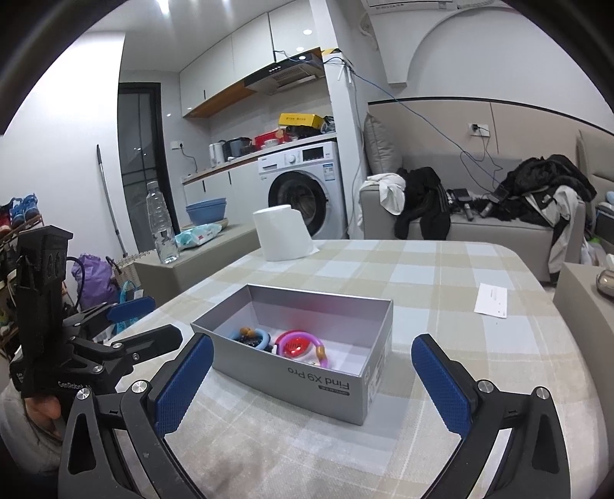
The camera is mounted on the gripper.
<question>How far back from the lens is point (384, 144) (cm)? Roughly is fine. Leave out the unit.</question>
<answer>129</answer>
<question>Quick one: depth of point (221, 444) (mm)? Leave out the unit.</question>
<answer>146</answer>
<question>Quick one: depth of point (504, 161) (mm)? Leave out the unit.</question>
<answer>1151</answer>
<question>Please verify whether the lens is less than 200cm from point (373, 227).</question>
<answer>yes</answer>
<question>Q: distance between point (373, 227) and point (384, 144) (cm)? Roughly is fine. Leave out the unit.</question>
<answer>58</answer>
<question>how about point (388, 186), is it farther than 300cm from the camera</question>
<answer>no</answer>
